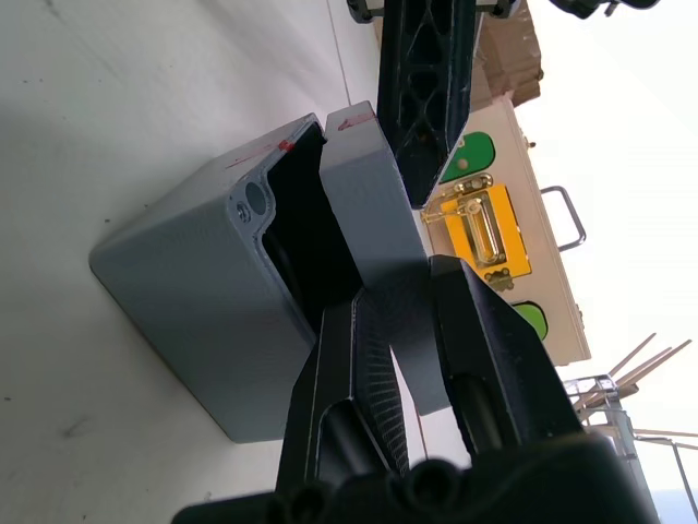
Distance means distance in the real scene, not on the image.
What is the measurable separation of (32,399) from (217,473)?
0.052 metres

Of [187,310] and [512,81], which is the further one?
[512,81]

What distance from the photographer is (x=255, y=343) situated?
10.0cm

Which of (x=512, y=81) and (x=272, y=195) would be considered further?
(x=512, y=81)

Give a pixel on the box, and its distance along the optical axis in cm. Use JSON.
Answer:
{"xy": [196, 284], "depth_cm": 9.3}

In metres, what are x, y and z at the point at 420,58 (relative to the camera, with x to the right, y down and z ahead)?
(0.020, -0.056, 0.118)

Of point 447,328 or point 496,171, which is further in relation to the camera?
point 496,171

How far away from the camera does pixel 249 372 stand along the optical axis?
0.104 metres

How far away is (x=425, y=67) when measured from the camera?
0.118 m

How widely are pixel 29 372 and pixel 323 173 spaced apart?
0.065m

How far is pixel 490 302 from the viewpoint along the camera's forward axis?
7.5 cm

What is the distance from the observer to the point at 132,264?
0.302 feet

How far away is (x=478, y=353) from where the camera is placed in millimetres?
62

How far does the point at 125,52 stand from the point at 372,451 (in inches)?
5.01

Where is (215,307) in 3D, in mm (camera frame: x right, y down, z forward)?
(-30, 11, 96)

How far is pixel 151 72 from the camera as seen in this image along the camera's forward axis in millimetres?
132

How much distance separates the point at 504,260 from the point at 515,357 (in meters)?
0.496

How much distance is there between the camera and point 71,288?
0.089 m
